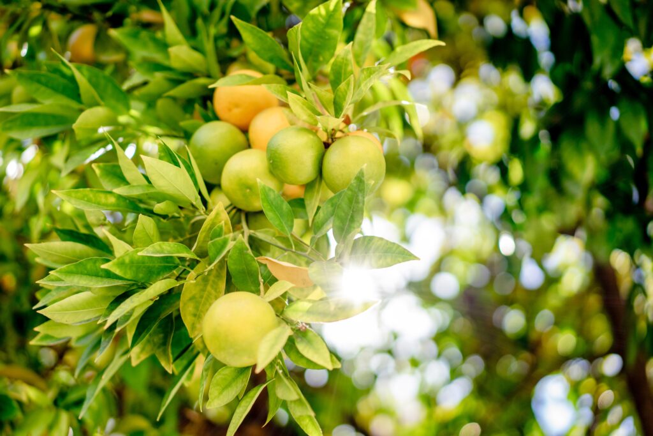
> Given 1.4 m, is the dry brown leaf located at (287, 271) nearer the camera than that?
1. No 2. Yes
2.
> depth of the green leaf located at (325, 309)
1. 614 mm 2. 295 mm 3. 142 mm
1.
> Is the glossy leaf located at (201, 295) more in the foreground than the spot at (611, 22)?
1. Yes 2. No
1.
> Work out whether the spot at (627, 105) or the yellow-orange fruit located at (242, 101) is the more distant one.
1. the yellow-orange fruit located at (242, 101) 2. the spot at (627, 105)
2.
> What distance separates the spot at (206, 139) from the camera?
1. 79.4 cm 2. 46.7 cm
1.
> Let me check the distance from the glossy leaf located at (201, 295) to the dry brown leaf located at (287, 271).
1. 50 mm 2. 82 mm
2.
